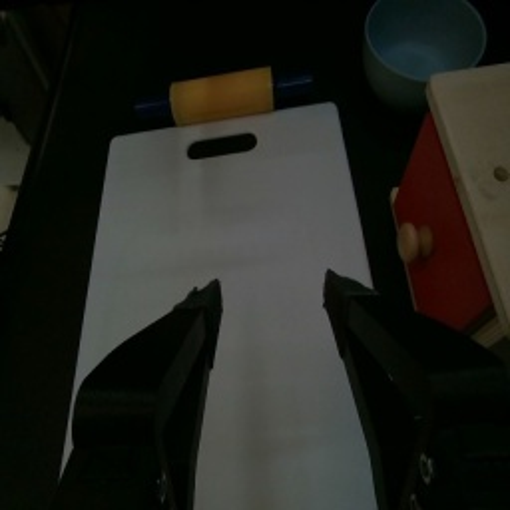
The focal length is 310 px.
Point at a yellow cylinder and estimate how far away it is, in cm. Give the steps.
Location: (240, 92)
Edges: (170, 105), (272, 88)
Size in pixels = √((272 - 170)² + (105 - 88)²) = 103 px
Real size ≈ 11.1 cm
Distance from the camera = focal length · real size / size in pixels = 310 · 11.1 / 103 = 33.4 cm
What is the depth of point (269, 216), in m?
0.308
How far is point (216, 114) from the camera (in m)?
0.341
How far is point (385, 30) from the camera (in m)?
0.350
